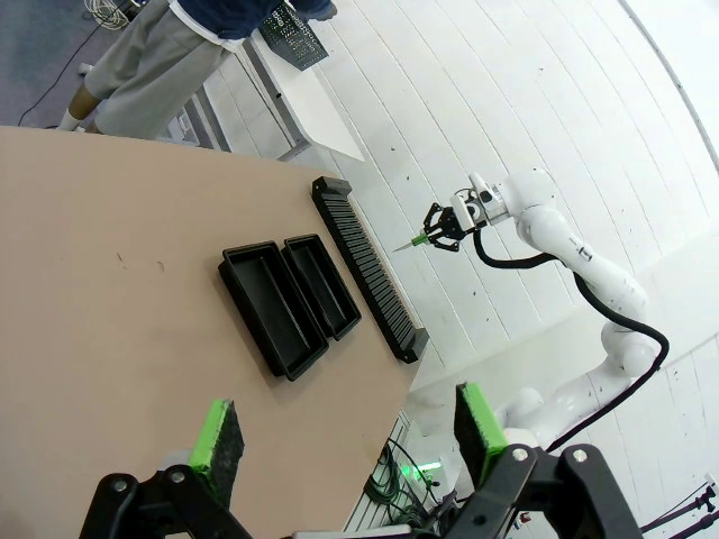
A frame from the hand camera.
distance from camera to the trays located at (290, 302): 0.62 metres
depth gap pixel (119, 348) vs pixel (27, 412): 0.11 metres
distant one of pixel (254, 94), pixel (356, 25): Pixel (254, 94)
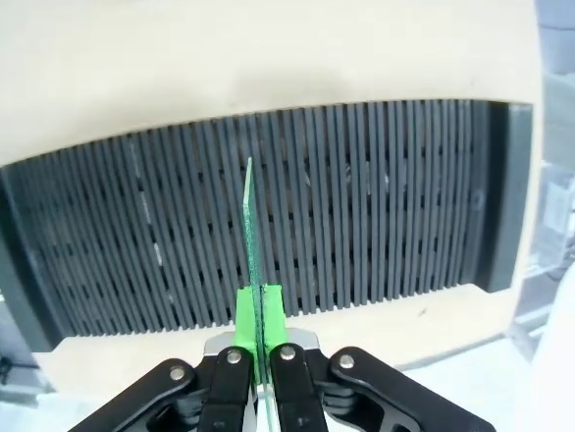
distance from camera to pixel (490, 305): 0.37 metres
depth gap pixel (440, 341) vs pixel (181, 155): 0.13 metres
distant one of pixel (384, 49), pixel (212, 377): Pixel (384, 49)
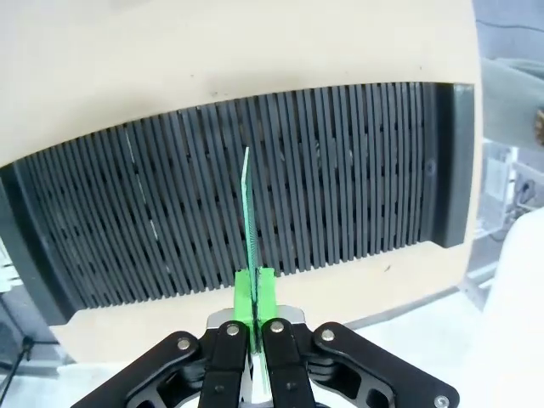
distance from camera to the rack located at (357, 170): 0.27 metres
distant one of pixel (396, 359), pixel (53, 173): Pixel (53, 173)
